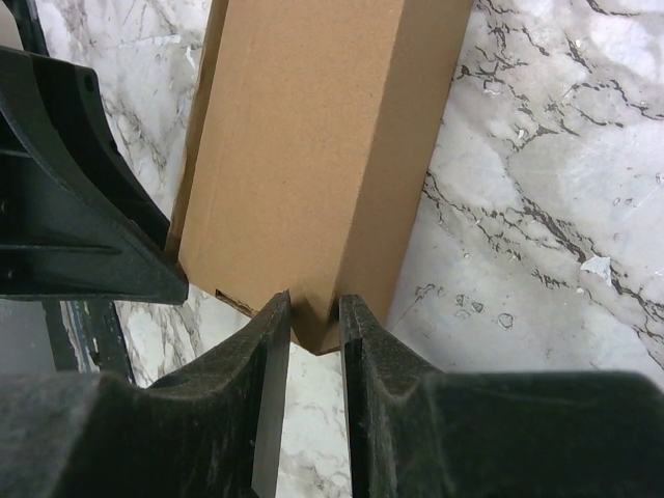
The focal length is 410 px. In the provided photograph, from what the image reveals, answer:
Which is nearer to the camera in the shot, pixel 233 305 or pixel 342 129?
pixel 342 129

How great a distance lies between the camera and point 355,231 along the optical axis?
5.59 inches

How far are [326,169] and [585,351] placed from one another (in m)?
0.11

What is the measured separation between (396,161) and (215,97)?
87mm

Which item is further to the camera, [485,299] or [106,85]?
[106,85]

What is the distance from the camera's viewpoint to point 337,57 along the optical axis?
0.14m

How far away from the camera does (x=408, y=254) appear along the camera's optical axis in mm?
183

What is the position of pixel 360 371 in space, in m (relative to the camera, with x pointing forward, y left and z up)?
(0.079, -0.005, -0.023)

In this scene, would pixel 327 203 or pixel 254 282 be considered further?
pixel 254 282

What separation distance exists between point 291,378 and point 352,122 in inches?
5.67

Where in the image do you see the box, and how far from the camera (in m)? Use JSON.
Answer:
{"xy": [312, 144], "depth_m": 0.148}

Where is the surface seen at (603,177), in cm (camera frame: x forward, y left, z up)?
(14.1, -9.4, 2.5)

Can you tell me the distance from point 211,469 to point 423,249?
137 millimetres

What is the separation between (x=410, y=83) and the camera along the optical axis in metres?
0.14

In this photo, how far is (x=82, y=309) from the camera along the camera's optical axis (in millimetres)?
369

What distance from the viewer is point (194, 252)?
18.7 cm

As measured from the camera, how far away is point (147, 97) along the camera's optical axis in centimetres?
31.0

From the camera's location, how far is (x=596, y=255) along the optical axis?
0.14m
